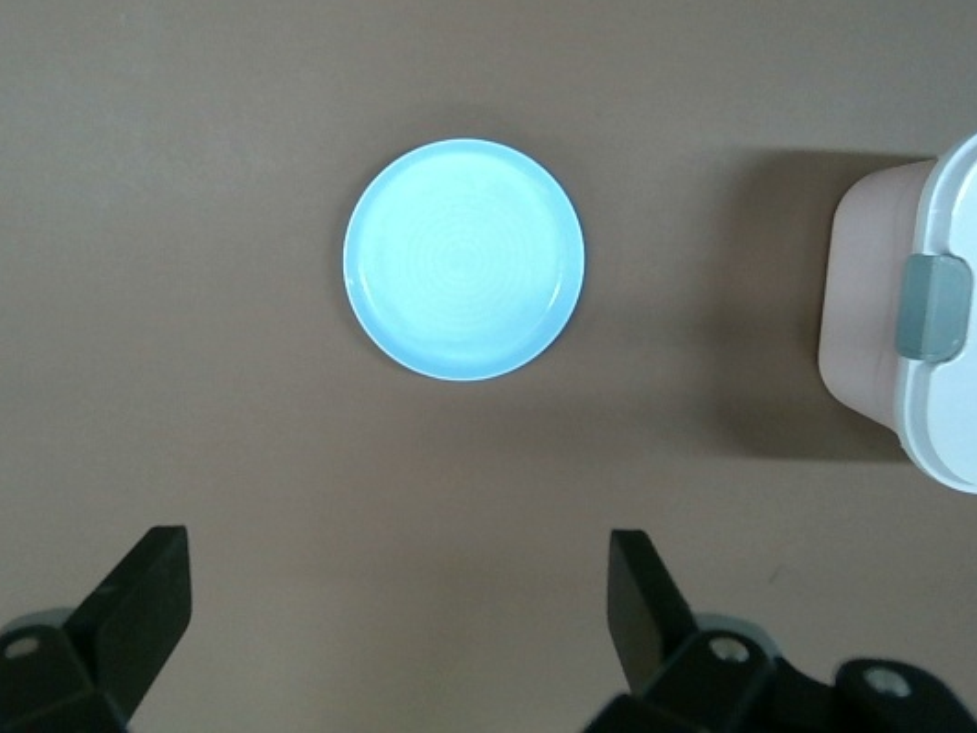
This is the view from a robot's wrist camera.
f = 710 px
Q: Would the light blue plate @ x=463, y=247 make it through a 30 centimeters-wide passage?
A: Yes
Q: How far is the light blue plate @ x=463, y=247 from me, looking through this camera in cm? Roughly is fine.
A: 56
